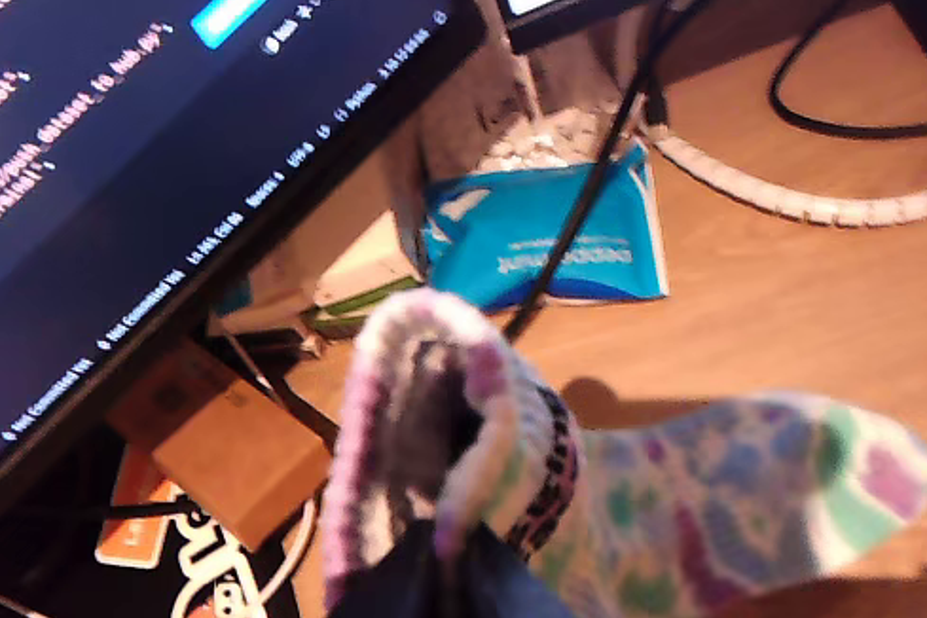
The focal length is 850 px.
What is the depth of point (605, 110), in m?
0.43
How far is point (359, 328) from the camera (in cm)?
43.0
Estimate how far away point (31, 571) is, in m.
0.41
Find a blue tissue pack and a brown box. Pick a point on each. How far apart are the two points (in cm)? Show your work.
Blue tissue pack: at (491, 226), depth ≈ 40.5 cm
Brown box: at (239, 454), depth ≈ 37.4 cm
Difference in the image plane ≈ 15.3 cm
Depth difference = 40.5 - 37.4 = 3.1 cm
Total distance = √(difference in the image plane² + depth difference²) = √(15.3² + 3.1²) = 15.6 cm
